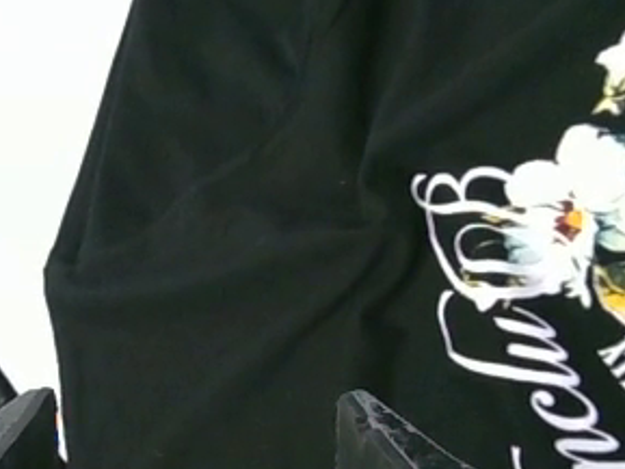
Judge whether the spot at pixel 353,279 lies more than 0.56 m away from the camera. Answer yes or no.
no

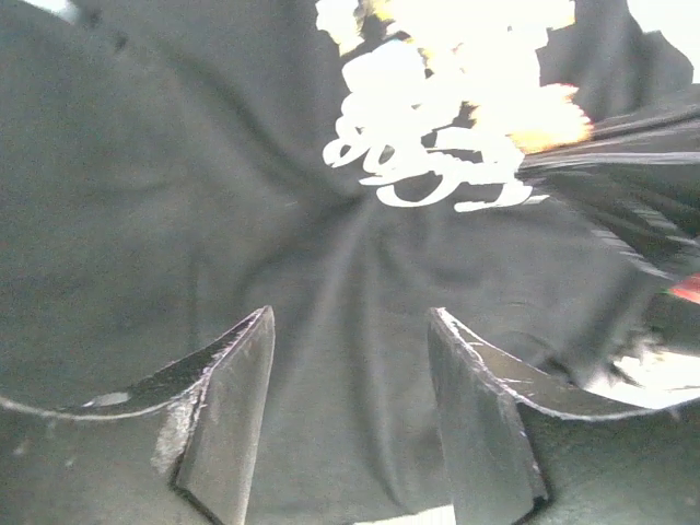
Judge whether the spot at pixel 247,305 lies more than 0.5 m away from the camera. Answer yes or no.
no

